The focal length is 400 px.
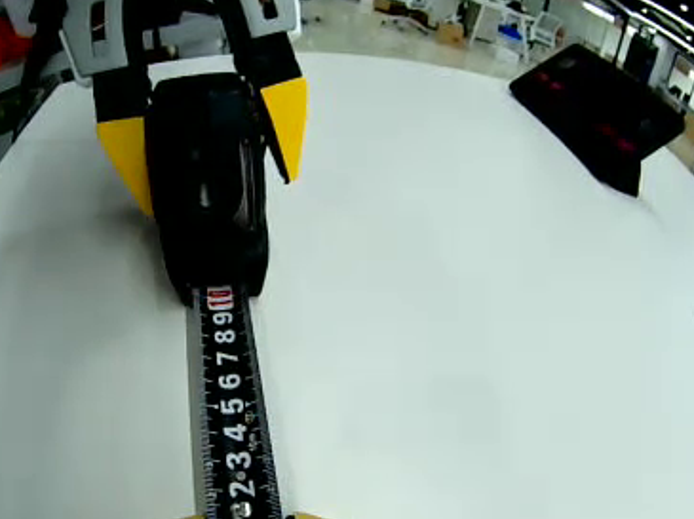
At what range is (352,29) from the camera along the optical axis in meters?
3.37

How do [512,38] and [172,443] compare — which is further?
[512,38]

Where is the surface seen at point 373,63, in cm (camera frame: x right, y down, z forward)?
(4.5, -24.5, 46.4)

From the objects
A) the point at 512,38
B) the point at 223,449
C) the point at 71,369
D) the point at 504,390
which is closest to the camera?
the point at 223,449

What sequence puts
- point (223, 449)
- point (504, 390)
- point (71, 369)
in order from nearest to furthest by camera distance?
1. point (223, 449)
2. point (71, 369)
3. point (504, 390)

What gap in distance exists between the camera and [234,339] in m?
0.15

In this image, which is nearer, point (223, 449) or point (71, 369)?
point (223, 449)

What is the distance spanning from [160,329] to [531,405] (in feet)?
0.56

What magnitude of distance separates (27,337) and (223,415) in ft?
0.36

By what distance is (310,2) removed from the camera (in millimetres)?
3810

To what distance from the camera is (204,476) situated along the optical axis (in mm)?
108

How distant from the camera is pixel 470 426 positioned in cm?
15.1

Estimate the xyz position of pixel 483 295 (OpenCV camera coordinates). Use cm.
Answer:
(7.3, 1.7, 20.4)

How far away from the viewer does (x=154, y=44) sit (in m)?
0.81

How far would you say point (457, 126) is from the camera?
13.90 inches

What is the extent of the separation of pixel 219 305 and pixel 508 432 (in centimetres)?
13.5

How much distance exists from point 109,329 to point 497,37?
4842 mm

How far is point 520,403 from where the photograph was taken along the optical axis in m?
0.16

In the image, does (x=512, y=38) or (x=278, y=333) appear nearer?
(x=278, y=333)

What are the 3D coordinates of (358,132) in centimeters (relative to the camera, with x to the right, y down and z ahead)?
(1.2, -10.0, 30.8)

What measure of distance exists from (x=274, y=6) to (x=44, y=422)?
19.9 centimetres

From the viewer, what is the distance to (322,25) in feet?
10.90

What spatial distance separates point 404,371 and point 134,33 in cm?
18.6
